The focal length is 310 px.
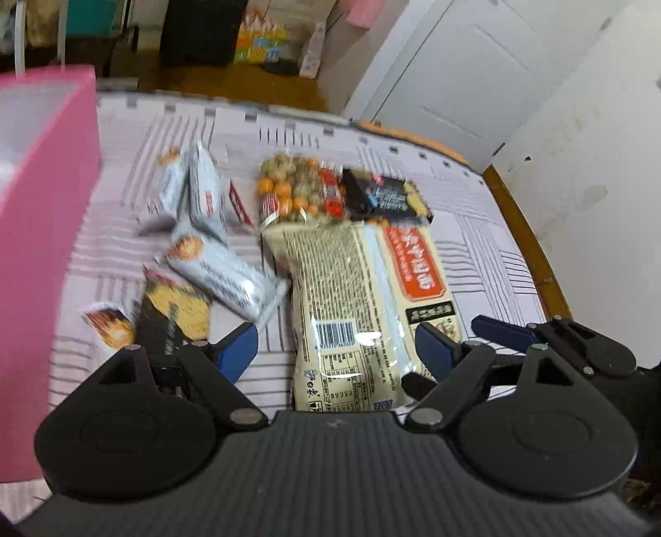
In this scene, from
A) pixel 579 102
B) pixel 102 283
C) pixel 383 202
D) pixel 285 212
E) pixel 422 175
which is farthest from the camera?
pixel 579 102

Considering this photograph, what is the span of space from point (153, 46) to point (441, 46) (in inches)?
53.89

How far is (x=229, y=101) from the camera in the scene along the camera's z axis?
0.372m

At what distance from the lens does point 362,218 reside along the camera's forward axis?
0.997 feet

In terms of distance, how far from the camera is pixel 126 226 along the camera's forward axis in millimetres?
216

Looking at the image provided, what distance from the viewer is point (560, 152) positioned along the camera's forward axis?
1.200m

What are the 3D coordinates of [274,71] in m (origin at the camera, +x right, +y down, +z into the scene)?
(-0.305, -0.935, 1.356)

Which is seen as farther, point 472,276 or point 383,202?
point 472,276

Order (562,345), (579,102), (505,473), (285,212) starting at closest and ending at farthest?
1. (505,473)
2. (562,345)
3. (285,212)
4. (579,102)

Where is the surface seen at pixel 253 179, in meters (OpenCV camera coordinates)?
(-0.083, -0.077, 0.301)

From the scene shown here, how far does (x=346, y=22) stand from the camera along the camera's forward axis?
46.04 inches

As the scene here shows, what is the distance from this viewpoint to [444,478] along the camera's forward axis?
3.9 centimetres

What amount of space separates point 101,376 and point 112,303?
0.492 feet

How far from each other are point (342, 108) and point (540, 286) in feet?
4.244

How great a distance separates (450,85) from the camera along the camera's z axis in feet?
3.752

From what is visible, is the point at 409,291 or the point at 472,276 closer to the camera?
the point at 409,291

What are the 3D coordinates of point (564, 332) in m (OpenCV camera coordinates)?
(0.160, 0.054, 0.166)

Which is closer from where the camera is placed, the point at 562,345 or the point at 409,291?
the point at 562,345

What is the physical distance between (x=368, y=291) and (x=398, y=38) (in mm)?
1143

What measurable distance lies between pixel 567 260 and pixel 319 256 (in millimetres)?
1520

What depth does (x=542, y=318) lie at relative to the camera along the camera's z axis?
38.9 cm

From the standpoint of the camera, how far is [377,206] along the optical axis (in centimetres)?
29.5

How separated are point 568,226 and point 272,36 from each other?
5.780 ft
